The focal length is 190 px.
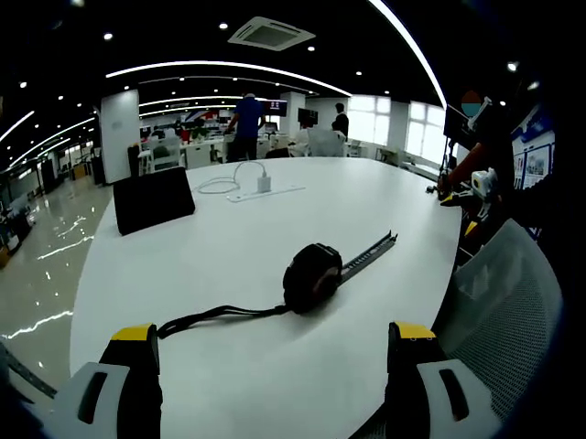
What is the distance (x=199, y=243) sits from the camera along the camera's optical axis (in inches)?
15.20

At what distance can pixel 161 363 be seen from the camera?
0.164 m

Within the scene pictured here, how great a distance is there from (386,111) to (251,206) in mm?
6310

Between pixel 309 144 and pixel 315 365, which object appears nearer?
pixel 315 365

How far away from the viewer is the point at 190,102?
516.4cm

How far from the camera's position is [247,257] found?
358mm

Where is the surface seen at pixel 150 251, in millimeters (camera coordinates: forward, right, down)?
(347, -277, 43)

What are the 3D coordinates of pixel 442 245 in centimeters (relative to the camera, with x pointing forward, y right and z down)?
(42.0, 46.5, 4.1)

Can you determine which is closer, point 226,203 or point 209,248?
point 209,248

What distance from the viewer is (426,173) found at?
247.5 cm

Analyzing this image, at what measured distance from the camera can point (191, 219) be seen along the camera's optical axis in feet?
1.575

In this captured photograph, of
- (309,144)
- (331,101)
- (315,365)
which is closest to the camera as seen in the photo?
(315,365)

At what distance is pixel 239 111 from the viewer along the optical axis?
269.0 centimetres

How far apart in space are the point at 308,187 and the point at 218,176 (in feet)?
1.348

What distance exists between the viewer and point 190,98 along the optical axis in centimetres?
487.9

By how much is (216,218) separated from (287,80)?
6288 millimetres

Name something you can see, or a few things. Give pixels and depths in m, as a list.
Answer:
- case (311, 275): 0.226 m

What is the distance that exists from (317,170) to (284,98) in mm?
6765
